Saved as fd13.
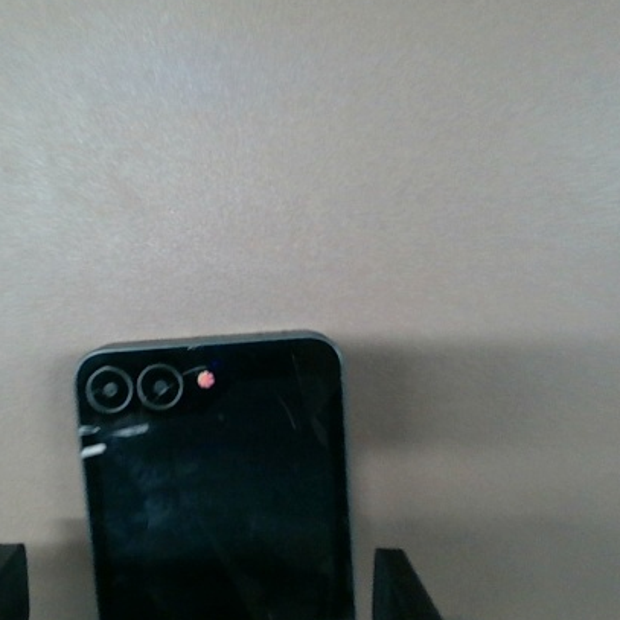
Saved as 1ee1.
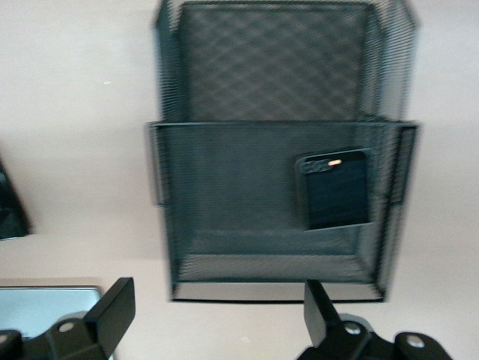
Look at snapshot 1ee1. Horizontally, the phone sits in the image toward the right.
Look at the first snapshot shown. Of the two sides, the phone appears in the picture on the left.
